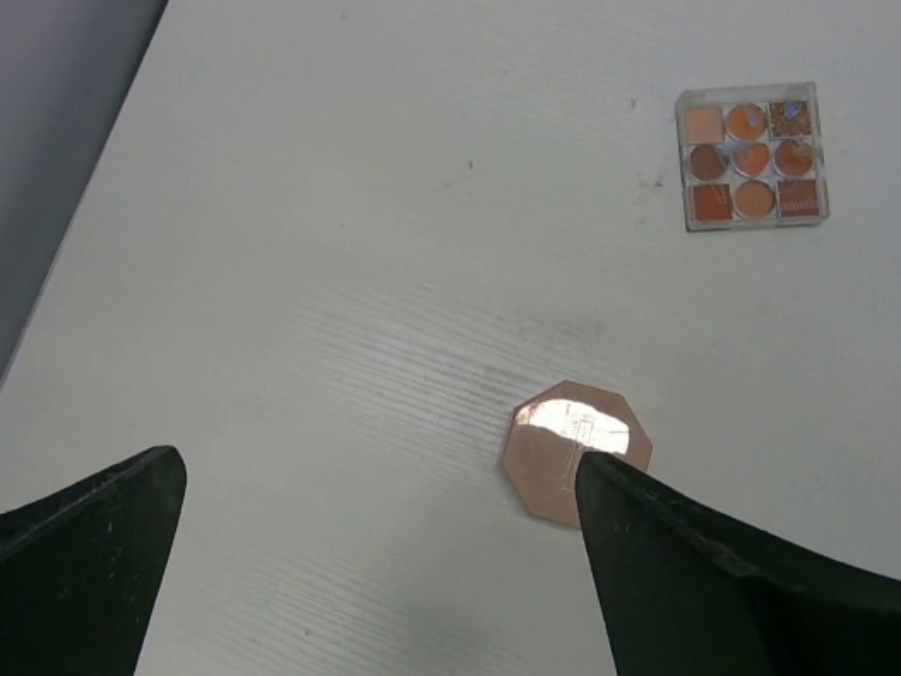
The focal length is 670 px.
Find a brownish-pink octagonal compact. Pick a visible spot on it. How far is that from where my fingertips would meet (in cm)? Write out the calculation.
Where the fingertips would meet: at (379, 463), depth: about 14.9 cm
Brownish-pink octagonal compact: at (569, 420), depth: about 29.7 cm
Forward = object depth - fingertip depth = 29.7 - 14.9 = 14.8 cm
Right of the fingertips: about 7.9 cm
Down from the fingertips: about -0.2 cm
Straight-line distance = sqrt(forward^2 + right^2 + down^2) = sqrt(14.8^2 + 7.9^2 + (-0.2)^2) = 16.8 cm
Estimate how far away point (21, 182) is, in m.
0.355
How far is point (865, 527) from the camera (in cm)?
30.6
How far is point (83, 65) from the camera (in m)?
0.365
